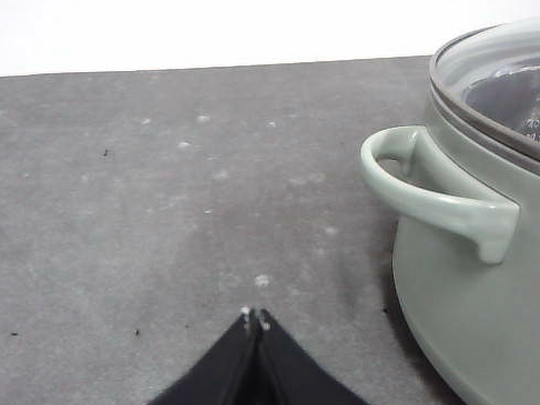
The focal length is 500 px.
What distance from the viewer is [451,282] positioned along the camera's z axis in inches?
8.08

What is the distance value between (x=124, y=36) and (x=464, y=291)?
63.9cm

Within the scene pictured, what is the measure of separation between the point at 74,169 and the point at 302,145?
8.57 inches

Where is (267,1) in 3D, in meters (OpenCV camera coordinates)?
(-0.003, -0.275, 0.705)

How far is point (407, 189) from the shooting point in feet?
0.590

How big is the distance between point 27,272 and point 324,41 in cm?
54.7

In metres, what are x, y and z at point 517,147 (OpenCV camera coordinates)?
(0.080, -0.018, 0.168)

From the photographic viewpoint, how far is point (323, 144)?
0.500 metres

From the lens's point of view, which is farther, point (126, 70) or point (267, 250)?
point (126, 70)

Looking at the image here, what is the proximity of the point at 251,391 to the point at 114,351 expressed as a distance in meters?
0.192

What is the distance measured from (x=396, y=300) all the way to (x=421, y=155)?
0.397 ft

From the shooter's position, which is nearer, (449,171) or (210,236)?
(449,171)

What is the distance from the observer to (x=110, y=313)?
0.993 ft

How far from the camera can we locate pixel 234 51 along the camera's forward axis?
0.734 meters

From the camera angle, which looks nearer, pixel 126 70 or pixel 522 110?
pixel 522 110

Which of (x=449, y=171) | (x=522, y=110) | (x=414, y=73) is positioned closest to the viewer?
(x=449, y=171)

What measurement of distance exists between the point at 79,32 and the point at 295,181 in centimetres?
44.3

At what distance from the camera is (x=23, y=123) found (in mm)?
567

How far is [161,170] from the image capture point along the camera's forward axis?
1.520ft

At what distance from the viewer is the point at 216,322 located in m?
0.294

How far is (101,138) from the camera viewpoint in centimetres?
52.9

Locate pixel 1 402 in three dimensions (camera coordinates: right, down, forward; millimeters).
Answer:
(-137, 102, 250)

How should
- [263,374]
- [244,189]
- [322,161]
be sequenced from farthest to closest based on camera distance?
[322,161] → [244,189] → [263,374]
